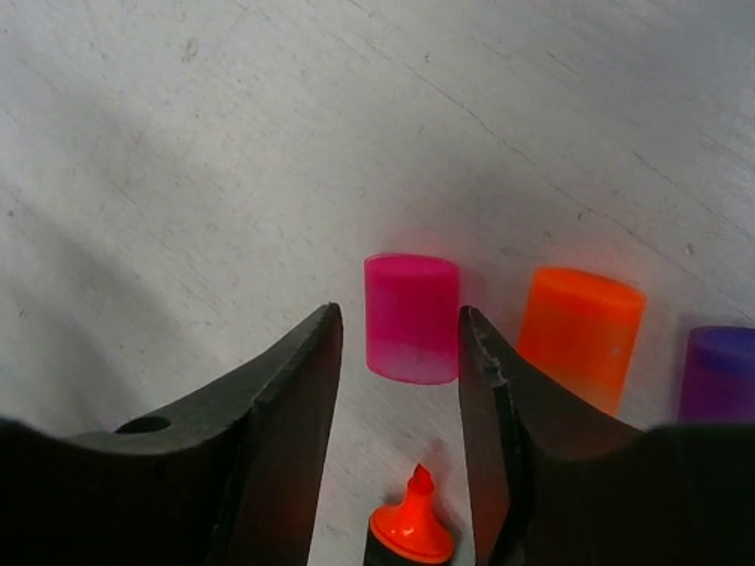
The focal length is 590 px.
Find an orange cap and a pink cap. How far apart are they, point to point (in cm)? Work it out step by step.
Orange cap: at (583, 316), depth ≈ 13.3 cm
Pink cap: at (411, 289), depth ≈ 14.9 cm
Difference across the image ≈ 4.0 cm
Depth difference = 14.9 - 13.3 = 1.6 cm
Total distance = √(difference across the image² + depth difference²) = √(4.0² + 1.6²) = 4.3 cm
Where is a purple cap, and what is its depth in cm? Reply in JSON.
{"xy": [746, 373], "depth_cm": 12.1}
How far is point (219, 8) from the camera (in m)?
0.163
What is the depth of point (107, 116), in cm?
19.3
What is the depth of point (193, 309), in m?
0.202
